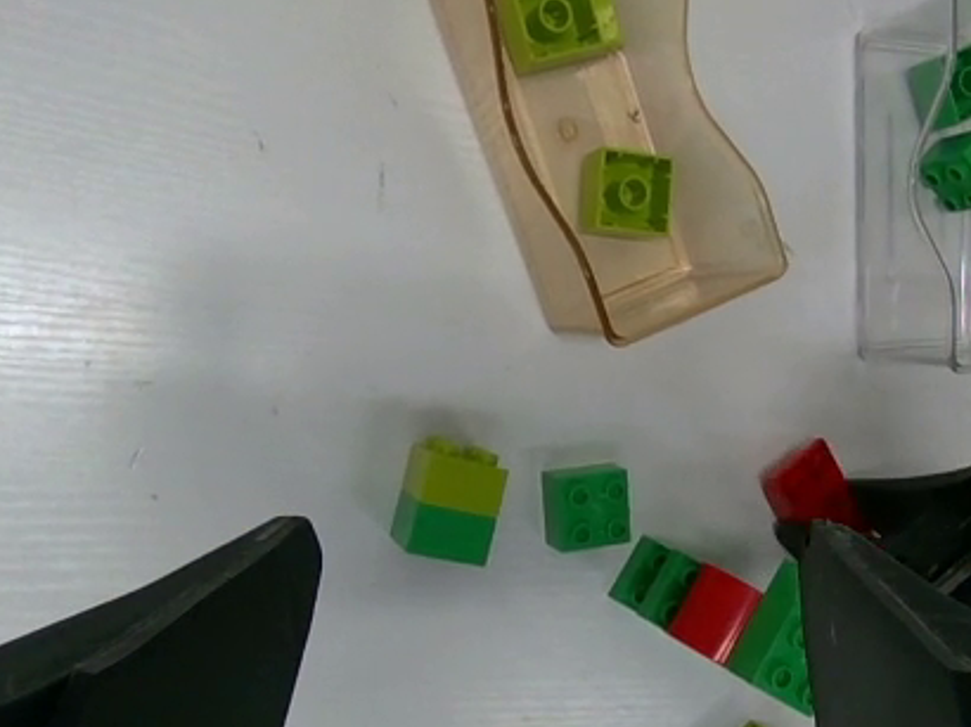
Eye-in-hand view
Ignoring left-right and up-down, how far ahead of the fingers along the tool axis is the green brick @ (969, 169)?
0.284 m.
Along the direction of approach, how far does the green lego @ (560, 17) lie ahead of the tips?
0.269 m.
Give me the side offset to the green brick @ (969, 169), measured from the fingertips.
Right by 0.183 m.
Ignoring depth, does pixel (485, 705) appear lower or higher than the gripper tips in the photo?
Lower.
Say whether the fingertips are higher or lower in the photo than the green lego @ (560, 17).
Lower.
